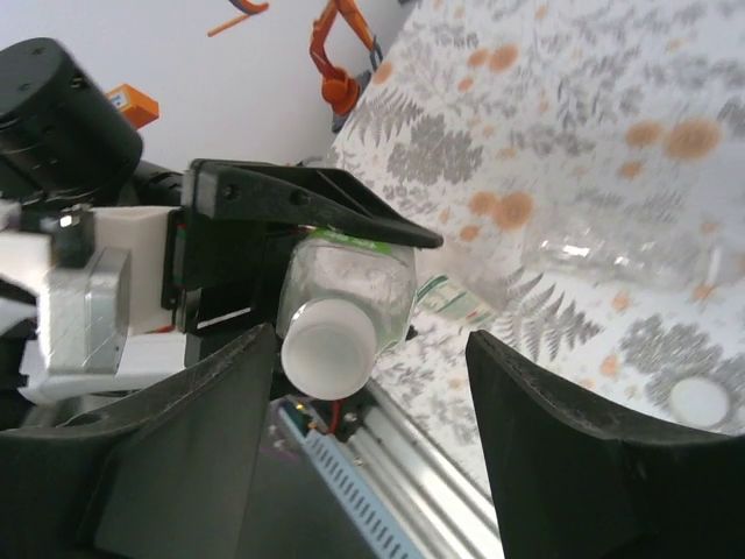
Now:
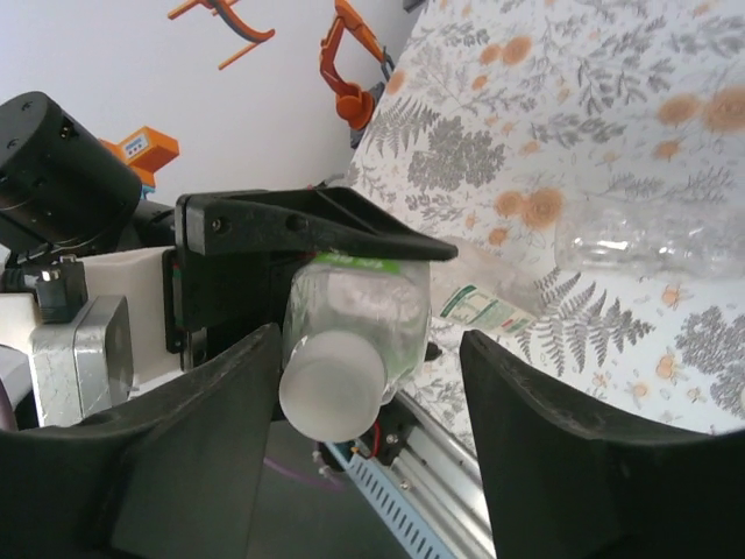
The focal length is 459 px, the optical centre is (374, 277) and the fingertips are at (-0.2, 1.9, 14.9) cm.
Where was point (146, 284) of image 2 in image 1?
[150, 241]
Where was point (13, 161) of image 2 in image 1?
[25, 105]
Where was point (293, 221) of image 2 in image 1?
[297, 196]
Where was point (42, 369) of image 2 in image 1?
[55, 309]
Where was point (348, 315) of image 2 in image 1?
[345, 287]
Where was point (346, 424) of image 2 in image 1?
[341, 384]
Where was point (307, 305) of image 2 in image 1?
[308, 275]
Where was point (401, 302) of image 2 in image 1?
[392, 281]
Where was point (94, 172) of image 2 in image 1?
[101, 127]
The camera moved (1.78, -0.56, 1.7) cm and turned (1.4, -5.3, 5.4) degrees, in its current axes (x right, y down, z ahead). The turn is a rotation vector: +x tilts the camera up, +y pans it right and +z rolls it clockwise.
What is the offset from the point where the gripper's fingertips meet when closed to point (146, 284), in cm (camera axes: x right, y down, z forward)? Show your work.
Same point in image 1: (150, 241)
Lens distortion: small
With the camera's turn undone = (150, 241) rotated by (-1.4, 5.3, -5.4) degrees = (199, 272)
Disparity in x = 199 - 146 = 53 px
Pixels from centre = 199 - 374 = -175 px
Depth = (focal length × move right - pixels from centre × move ahead) / disparity = (459 × 1.78 - (-175) × 1.7) / 53 = (817.02 - (-297.5)) / 53 = 1114.52 / 53 = 21.0 cm
Right of the camera = (x - centre x) × depth / focal length = (146 - 374) × 21.0 / 459 = -10.4 cm
Down from the camera = (y - centre y) × depth / focal length = (284 - 277) × 21.0 / 459 = 0.3 cm
From the fingertips = (right, down, depth) - fingertips = (-10.4, 0.3, 21.0) - (-0.2, 1.9, 14.9) = (-10.2, -1.6, 6.1) cm
Between the fingers? no
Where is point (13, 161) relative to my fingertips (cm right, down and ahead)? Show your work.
Same point in image 1: (25, 105)
Lens distortion: small
With the camera's turn undone = (25, 105) rotated by (-1.4, 5.3, -5.4) degrees = (77, 157)
Disparity in x = 77 - 13 = 64 px
Pixels from centre = 77 - 374 = -297 px
Depth = (focal length × move right - pixels from centre × move ahead) / disparity = (459 × 1.78 - (-297) × 1.7) / 64 = (817.02 - (-504.9)) / 64 = 1321.92 / 64 = 20.7 cm
Right of the camera ≈ -16.5 cm
Down from the camera ≈ -5.3 cm
From the fingertips = (right, down, depth) - fingertips = (-16.5, -5.3, 20.7) - (-0.2, 1.9, 14.9) = (-16.3, -7.2, 5.8) cm
Between the fingers? no
